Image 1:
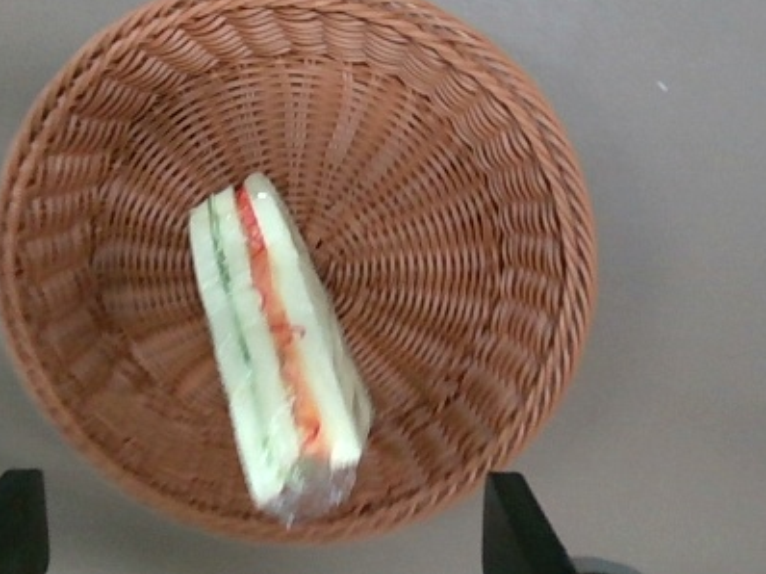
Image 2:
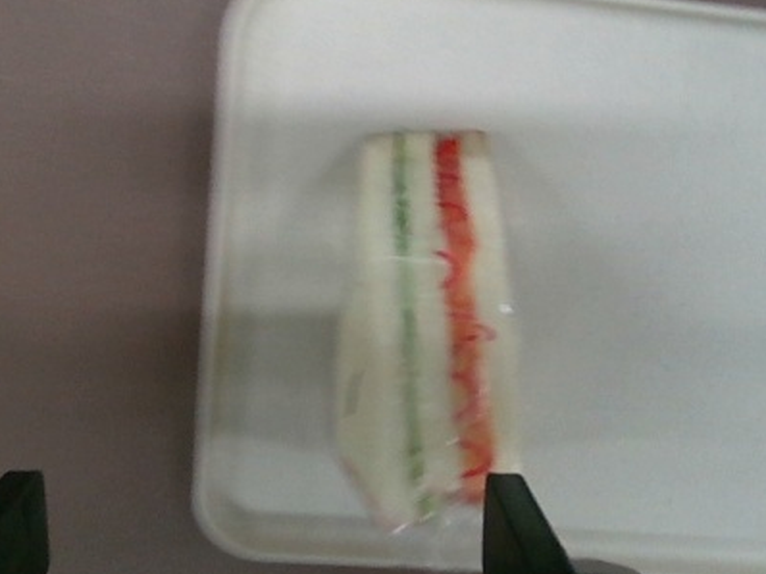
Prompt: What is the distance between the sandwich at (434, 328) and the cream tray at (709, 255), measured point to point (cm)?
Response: A string stretched from the sandwich at (434, 328) to the cream tray at (709, 255) would measure 15.0cm.

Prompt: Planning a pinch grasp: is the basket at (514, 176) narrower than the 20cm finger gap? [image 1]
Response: No.

